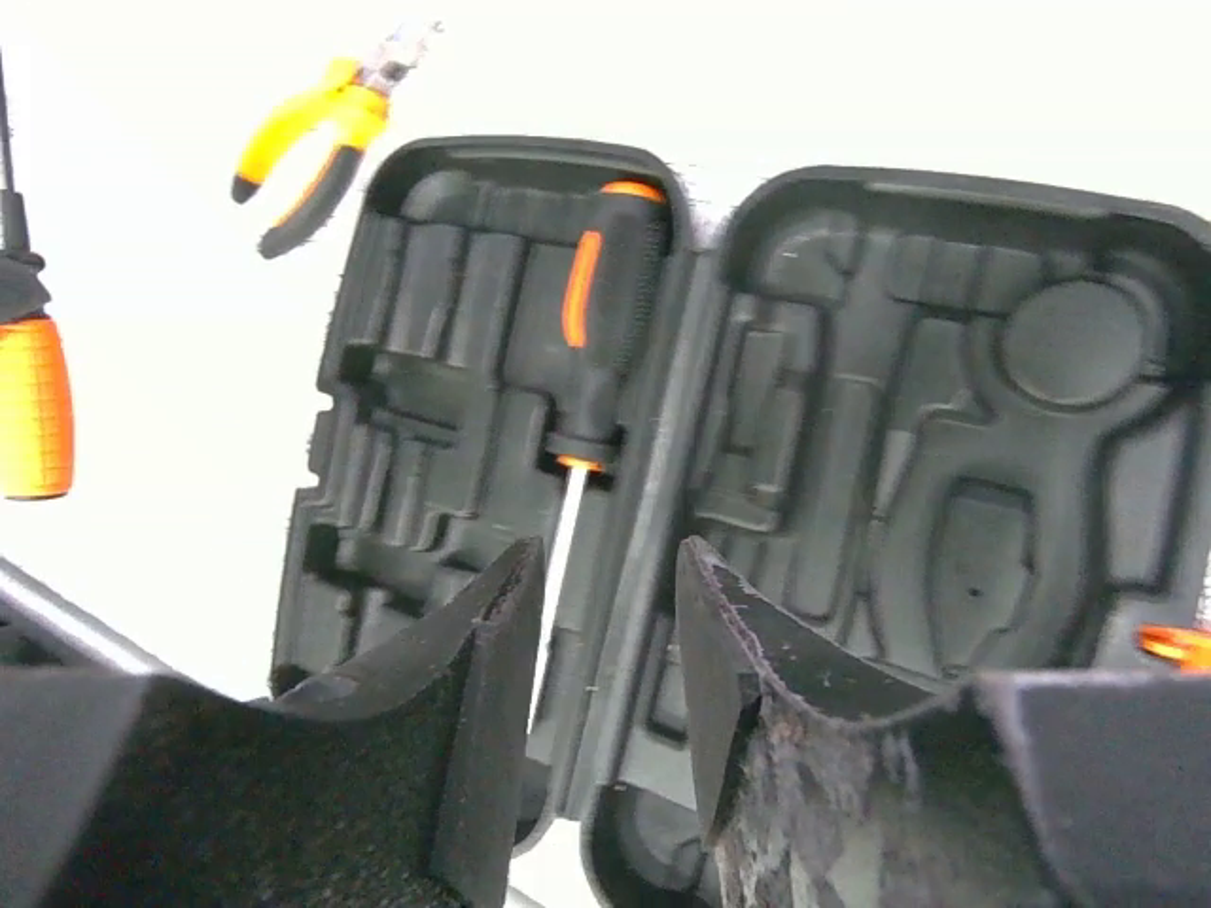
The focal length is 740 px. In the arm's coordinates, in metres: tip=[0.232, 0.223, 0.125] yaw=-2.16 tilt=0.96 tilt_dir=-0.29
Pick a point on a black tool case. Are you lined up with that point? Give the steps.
Black tool case: at (918, 392)
Spot straight below the gripper: (735, 527)
Offset right in the picture: about 0.056 m
Offset up in the picture: about 0.042 m
Picture right, in the arm's axes = (cos(yaw), sin(yaw)) = (cos(-2.16), sin(-2.16)) = (-0.556, -0.831)
Picture up, in the arm's axes = (-sin(yaw), cos(yaw)) = (0.831, -0.556)
Move = offset right * picture right + offset up * picture up = 0.056 * (-0.556, -0.831) + 0.042 * (0.831, -0.556) = (0.004, -0.070) m
Goal = tip + move = (0.232, 0.223) + (0.004, -0.070) = (0.236, 0.153) m
Length of the move = sqrt(0.004^2 + (-0.070)^2) = 0.070 m
Lined up (within 0.02 m)? 0.070 >= 0.02, so no
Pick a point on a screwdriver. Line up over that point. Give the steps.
Screwdriver: at (619, 250)
Spot straight below the gripper: (735, 527)
Offset right in the picture: about -0.035 m
Offset up in the picture: about 0.091 m
Picture right, in the arm's axes = (cos(yaw), sin(yaw)) = (cos(-2.16), sin(-2.16)) = (-0.556, -0.831)
Picture up, in the arm's axes = (-sin(yaw), cos(yaw)) = (0.831, -0.556)
Move = offset right * picture right + offset up * picture up = -0.035 * (-0.556, -0.831) + 0.091 * (0.831, -0.556) = (0.095, -0.022) m
Goal = tip + move = (0.232, 0.223) + (0.095, -0.022) = (0.327, 0.201) m
Length of the move = sqrt(0.095^2 + (-0.022)^2) = 0.098 m
Already lined up (within 0.02 m)? 0.098 >= 0.02, so no
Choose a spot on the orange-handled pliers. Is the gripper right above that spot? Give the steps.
Orange-handled pliers: at (351, 99)
Spot straight below the gripper: (735, 527)
Offset right in the picture: about -0.167 m
Offset up in the picture: about 0.180 m
Picture right, in the arm's axes = (cos(yaw), sin(yaw)) = (cos(-2.16), sin(-2.16)) = (-0.556, -0.831)
Picture up, in the arm's axes = (-sin(yaw), cos(yaw)) = (0.831, -0.556)
Move = offset right * picture right + offset up * picture up = -0.167 * (-0.556, -0.831) + 0.180 * (0.831, -0.556) = (0.242, 0.039) m
Goal = tip + move = (0.232, 0.223) + (0.242, 0.039) = (0.474, 0.262) m
Length of the move = sqrt(0.242^2 + 0.039^2) = 0.245 m
Lined up (within 0.02 m)? 0.245 >= 0.02, so no
